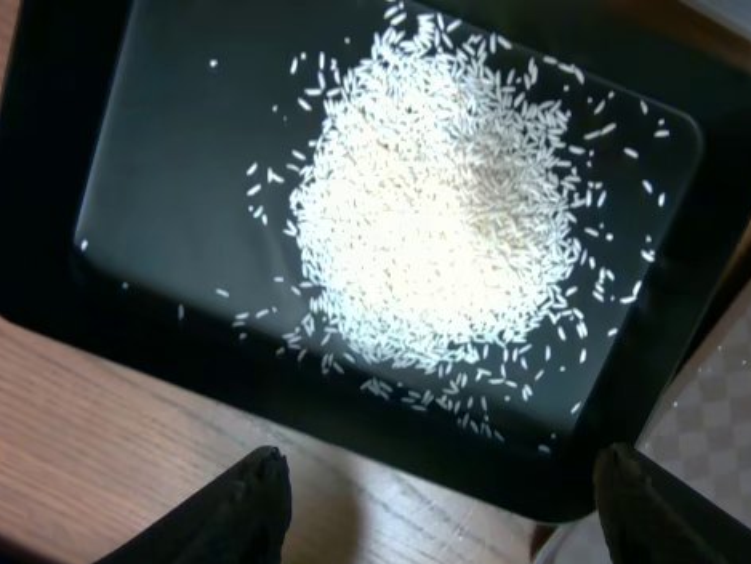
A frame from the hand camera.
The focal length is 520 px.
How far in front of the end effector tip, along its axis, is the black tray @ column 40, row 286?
About 5.1 inches.
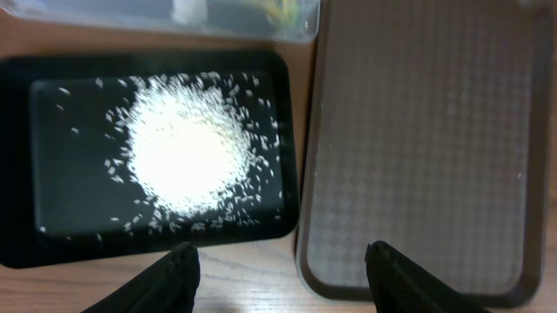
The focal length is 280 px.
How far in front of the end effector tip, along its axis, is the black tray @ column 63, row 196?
About 6.4 inches.
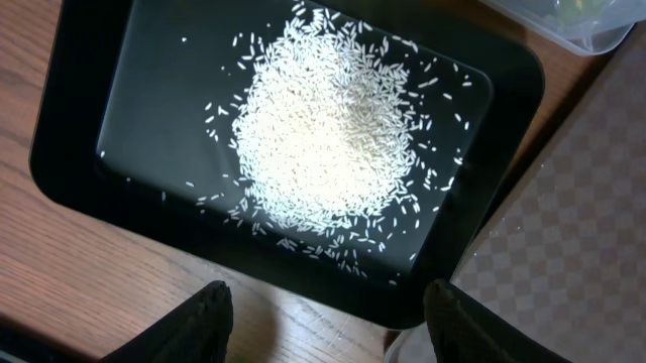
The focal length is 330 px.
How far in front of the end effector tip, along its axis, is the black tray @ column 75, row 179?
About 5.1 inches.
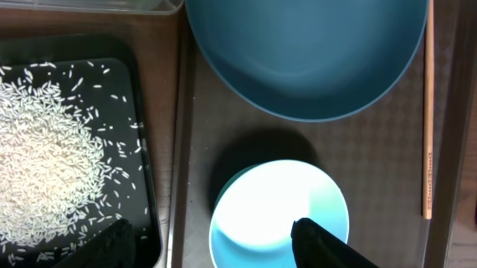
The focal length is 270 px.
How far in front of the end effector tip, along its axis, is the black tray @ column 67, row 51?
About 6.3 inches.
